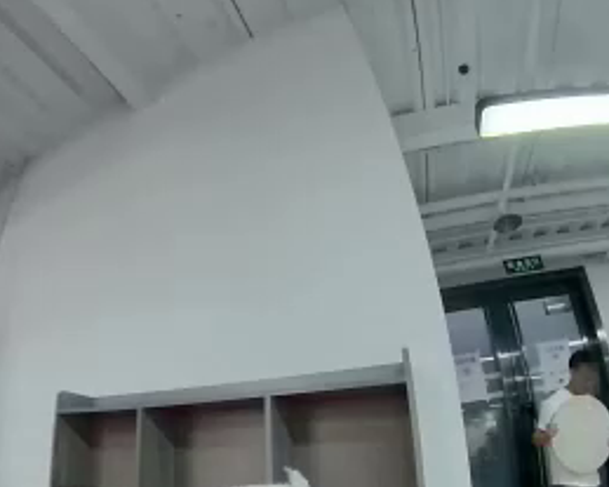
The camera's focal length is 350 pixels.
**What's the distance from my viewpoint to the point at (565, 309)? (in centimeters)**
324.7 cm.

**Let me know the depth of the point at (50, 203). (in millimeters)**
1533 mm.

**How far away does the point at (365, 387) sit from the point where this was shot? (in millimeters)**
592 mm.

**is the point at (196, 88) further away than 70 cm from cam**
Yes.

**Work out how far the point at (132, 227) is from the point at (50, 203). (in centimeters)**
73.5 cm.

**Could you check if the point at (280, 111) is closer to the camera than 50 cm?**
No.

